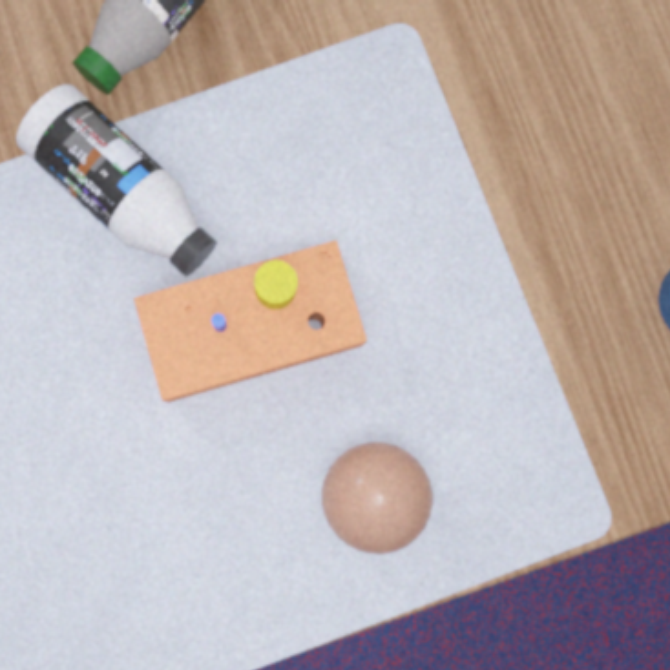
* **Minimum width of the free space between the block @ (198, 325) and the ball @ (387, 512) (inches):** 2.3
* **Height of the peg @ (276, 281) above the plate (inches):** 1.1
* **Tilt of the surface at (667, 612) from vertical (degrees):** 90
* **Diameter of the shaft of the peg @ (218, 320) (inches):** 0.3
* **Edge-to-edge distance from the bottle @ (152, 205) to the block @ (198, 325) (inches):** 0.2
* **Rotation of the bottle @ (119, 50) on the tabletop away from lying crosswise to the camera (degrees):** 52
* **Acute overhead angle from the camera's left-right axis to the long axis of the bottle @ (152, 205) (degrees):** 42
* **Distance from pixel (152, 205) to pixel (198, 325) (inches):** 3.0
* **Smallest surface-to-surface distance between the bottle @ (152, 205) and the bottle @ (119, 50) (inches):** 0.5
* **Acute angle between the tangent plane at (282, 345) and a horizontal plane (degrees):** 0
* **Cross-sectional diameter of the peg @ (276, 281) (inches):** 1.0
